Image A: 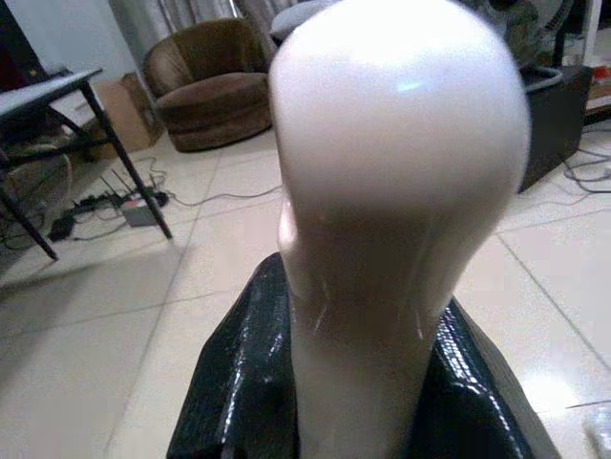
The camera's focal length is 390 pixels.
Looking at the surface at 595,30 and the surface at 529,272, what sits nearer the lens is the surface at 529,272.
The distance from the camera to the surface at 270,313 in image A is 6 centimeters.
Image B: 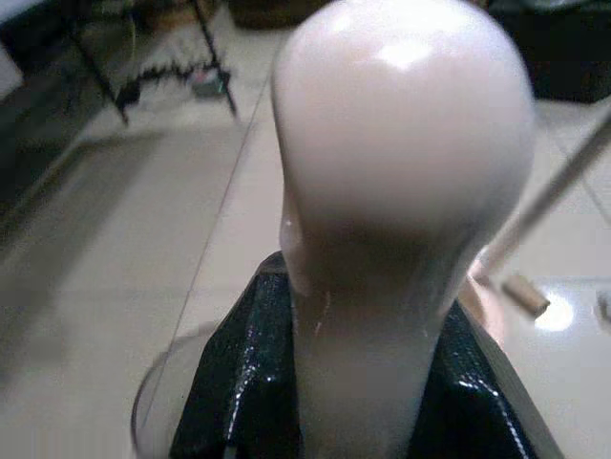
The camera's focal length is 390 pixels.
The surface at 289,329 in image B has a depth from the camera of 6 centimeters.
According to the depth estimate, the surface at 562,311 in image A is 81 centimeters from the camera.
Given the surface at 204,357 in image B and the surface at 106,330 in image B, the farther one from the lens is the surface at 106,330 in image B.
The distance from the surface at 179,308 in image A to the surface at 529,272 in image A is 91 centimeters.
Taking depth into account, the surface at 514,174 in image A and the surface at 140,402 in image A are 100 centimeters apart.
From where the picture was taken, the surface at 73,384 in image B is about 83 centimeters away.
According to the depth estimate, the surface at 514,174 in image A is 6 centimeters from the camera.
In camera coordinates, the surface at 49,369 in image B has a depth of 86 centimeters.
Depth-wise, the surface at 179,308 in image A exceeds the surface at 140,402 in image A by 22 centimeters.
